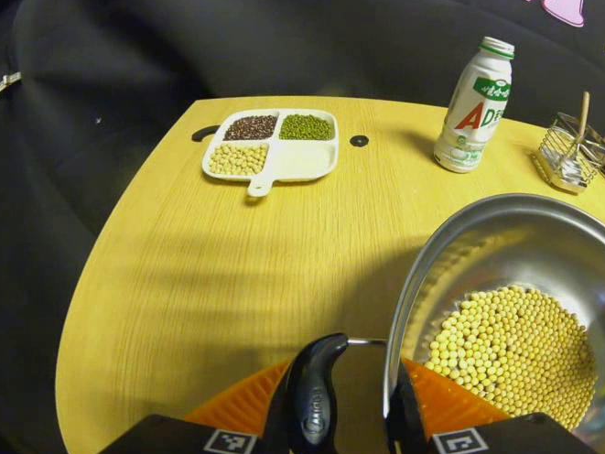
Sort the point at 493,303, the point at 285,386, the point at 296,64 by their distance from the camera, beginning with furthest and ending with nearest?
the point at 296,64 → the point at 493,303 → the point at 285,386

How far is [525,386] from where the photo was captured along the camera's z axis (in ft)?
0.455

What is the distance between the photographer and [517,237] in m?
0.183

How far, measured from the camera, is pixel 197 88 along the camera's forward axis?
458mm

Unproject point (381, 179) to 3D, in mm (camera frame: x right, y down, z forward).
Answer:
(87, -61, 316)

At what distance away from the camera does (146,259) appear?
235 mm

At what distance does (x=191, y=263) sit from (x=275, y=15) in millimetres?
451

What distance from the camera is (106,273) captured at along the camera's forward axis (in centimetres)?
22.3

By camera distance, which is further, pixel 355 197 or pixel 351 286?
pixel 355 197

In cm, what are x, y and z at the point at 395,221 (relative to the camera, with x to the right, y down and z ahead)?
(9.0, -0.7, 27.2)

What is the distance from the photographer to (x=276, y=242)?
9.93 inches

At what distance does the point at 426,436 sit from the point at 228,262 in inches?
8.03

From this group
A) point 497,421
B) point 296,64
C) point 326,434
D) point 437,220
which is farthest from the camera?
point 296,64

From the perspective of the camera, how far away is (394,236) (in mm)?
258

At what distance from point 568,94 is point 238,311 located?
0.853 metres

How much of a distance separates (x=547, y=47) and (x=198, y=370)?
0.831 meters

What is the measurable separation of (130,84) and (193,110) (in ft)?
0.556

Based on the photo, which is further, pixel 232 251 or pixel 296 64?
pixel 296 64

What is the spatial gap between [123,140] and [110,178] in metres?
0.098

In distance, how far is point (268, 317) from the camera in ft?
0.668

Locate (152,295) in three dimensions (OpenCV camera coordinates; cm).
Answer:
(-12.4, 6.1, 21.2)

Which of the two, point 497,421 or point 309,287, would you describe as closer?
point 497,421

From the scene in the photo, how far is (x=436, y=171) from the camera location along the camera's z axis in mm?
330
